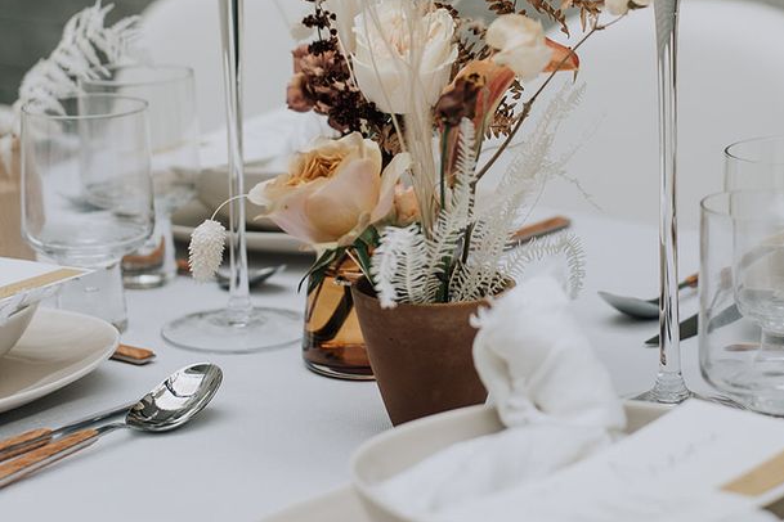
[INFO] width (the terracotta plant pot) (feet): 0.3
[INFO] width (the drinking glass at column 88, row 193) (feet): 0.3
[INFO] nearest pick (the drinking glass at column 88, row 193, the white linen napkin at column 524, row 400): white linen napkin
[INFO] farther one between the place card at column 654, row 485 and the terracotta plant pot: terracotta plant pot
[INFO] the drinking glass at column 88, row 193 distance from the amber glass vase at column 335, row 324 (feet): 0.8
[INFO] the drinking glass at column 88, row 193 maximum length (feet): 0.5
